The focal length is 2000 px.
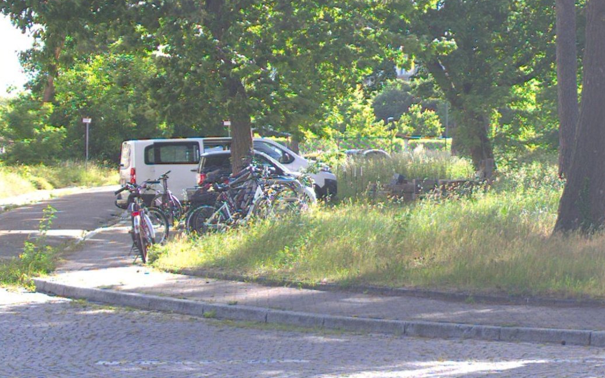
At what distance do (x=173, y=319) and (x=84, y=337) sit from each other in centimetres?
221

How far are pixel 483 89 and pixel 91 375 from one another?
46.2 meters

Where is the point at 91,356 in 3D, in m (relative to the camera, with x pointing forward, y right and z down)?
(14.58, -1.54, 1.21)

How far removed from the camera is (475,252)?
2246 centimetres

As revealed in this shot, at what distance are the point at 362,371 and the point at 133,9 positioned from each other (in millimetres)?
25009

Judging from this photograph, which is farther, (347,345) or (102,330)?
(102,330)

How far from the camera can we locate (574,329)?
16.6 meters

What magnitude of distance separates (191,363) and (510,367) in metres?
2.24

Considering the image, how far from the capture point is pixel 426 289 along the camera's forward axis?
63.6 ft

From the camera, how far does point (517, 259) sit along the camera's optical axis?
20563 millimetres

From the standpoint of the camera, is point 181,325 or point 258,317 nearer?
point 181,325

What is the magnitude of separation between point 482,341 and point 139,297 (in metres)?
5.15

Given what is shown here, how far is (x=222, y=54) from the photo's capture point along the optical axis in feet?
125

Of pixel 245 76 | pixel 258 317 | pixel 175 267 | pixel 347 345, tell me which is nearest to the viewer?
pixel 347 345

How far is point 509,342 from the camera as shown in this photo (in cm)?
1654

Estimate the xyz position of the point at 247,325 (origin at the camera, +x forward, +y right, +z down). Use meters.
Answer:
(17.63, -0.49, 1.20)

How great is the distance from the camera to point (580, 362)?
14115mm

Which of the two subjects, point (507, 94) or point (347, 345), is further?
point (507, 94)

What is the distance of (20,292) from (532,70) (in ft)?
121

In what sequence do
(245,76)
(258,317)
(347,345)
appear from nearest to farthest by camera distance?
(347,345), (258,317), (245,76)

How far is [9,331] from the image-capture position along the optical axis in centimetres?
1691

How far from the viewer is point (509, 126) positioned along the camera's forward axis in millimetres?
58671

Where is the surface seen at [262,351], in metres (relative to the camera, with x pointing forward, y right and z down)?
(15.08, -0.30, 1.22)
